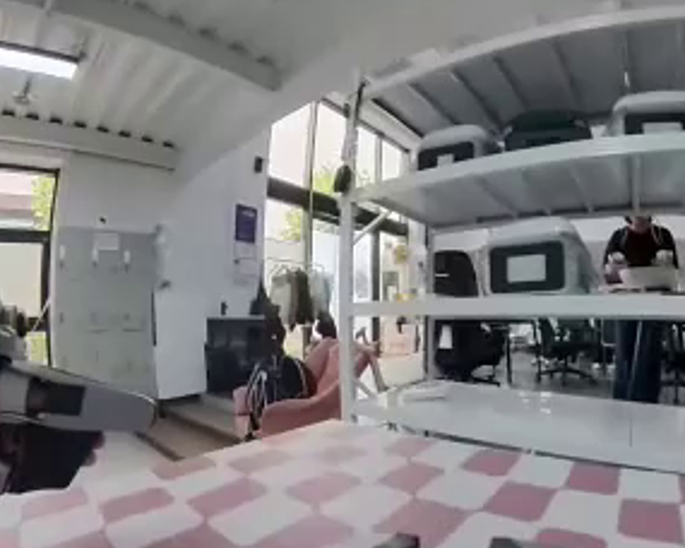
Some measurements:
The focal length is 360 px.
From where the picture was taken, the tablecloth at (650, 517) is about 0.7 ft away.
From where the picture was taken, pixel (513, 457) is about 1.4 ft away.
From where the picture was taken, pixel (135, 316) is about 12.1 ft away.
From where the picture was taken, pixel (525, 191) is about 3.9 ft away.
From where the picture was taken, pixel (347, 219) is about 4.6 ft away.
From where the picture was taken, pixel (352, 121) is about 4.8 ft away.
